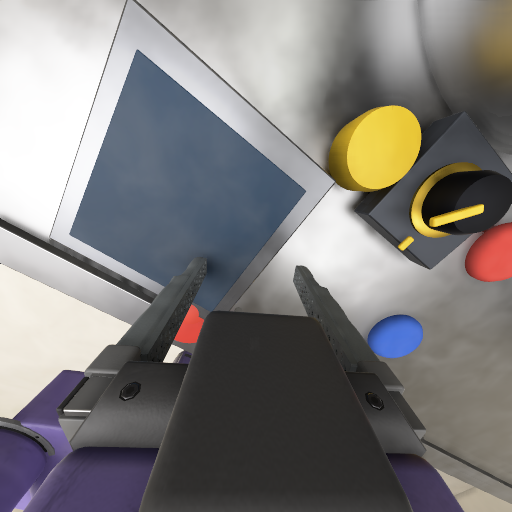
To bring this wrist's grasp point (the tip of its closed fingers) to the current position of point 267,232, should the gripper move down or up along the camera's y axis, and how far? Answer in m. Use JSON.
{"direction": "up", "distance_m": 0.033}

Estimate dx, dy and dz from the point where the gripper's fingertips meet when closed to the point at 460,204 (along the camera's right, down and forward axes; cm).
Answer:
(17.6, -5.6, -1.6)

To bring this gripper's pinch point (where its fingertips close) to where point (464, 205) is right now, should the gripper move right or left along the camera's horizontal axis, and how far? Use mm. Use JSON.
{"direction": "right", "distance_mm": 179}

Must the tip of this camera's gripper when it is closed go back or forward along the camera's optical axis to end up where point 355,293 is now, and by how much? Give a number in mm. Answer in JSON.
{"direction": "forward", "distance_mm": 89}

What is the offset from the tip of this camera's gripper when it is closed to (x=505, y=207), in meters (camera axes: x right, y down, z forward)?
(0.215, -0.053, -0.015)

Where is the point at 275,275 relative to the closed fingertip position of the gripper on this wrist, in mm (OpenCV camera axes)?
(31, 14, 75)

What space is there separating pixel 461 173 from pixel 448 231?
0.167 feet

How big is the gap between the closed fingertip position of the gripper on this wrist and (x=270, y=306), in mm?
114

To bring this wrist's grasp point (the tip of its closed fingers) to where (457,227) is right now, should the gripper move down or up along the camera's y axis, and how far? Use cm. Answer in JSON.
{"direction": "up", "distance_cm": 3.8}

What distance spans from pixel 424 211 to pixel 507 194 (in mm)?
51

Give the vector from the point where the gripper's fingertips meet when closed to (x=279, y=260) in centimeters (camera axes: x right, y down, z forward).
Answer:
(3.5, -0.7, 6.8)

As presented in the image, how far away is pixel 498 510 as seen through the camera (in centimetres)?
219.3

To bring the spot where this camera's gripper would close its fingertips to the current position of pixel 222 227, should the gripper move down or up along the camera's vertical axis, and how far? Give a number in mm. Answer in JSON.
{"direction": "up", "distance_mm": 37}

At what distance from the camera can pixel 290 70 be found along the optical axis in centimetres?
16.7

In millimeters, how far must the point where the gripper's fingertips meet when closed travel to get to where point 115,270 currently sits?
126

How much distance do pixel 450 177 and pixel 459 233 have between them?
5.1 cm

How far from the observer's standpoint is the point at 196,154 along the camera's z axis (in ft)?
0.43

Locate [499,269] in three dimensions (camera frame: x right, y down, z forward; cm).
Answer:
(30.8, 1.7, 23.0)

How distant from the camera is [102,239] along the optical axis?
6.12 inches

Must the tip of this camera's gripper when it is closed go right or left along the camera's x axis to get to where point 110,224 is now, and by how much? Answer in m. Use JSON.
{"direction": "left", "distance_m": 0.116}
